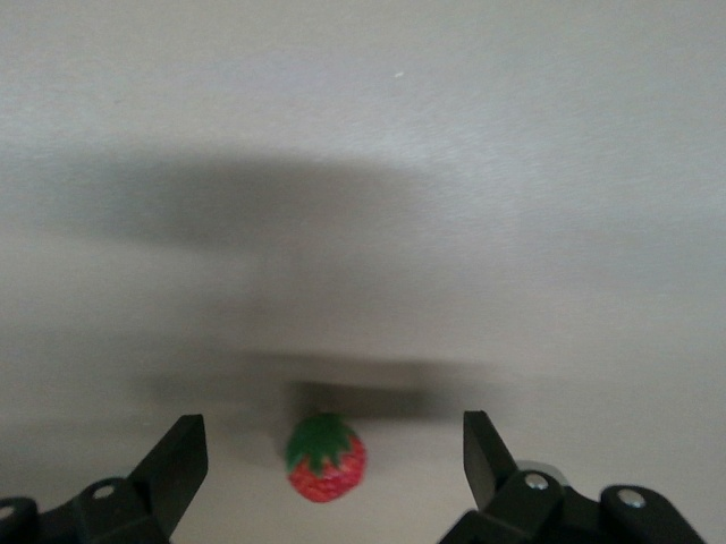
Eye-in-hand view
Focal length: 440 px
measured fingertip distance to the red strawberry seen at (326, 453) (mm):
12
